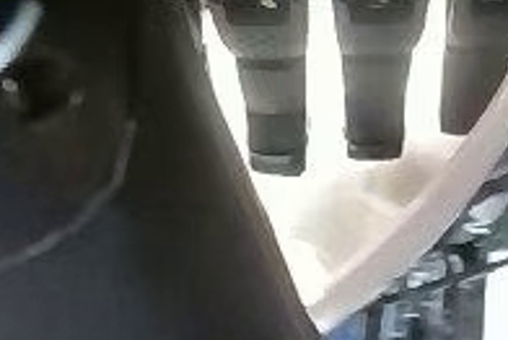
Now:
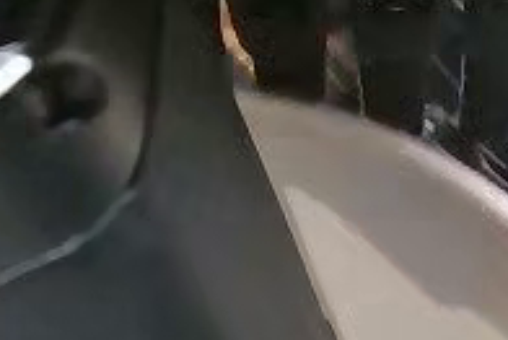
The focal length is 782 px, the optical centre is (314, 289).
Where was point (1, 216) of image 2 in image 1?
on the gripper
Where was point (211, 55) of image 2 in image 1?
on the gripper
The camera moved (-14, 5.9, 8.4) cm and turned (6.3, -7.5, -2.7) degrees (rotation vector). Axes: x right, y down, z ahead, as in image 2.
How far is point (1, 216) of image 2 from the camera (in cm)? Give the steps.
Same point in image 1: it moves with the camera, so can't triangulate
Estimated depth ≈ 3.5 cm
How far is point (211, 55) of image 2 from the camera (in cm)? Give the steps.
Same point in image 1: it moves with the camera, so can't triangulate
Estimated depth ≈ 5.0 cm
